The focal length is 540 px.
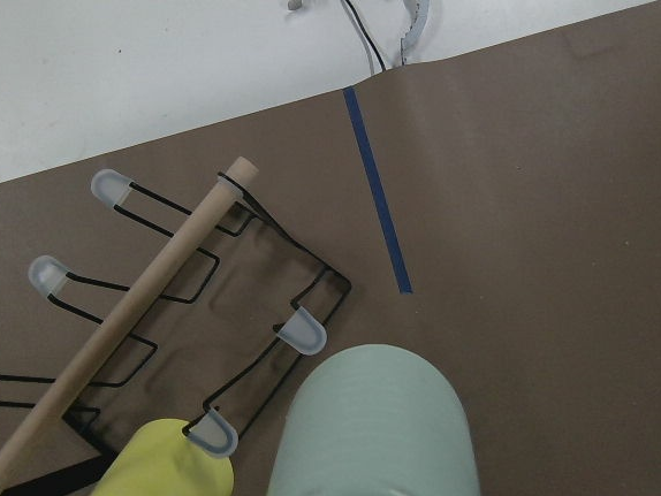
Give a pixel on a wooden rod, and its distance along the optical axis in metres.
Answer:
(115, 323), 0.268 metres

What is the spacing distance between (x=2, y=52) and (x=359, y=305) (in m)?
0.548

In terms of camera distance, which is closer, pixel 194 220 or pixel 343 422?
pixel 343 422

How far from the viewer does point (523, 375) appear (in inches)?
16.79

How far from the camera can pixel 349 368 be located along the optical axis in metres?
0.170

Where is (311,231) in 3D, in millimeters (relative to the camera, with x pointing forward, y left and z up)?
(463, 16, 14)

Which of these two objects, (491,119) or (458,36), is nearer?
(491,119)

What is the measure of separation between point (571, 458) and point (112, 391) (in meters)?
0.371

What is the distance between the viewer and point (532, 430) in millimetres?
418

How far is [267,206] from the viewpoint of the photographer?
1.544 ft

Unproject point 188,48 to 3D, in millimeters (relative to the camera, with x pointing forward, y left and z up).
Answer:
(627, 167, 234)

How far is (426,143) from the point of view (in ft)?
1.540

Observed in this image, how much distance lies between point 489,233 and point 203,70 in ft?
1.253

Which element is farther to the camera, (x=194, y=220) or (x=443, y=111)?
(x=443, y=111)

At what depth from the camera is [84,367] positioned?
26.7 centimetres

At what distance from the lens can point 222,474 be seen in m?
0.343

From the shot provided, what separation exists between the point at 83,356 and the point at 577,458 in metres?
0.361

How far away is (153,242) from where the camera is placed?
1.548 ft
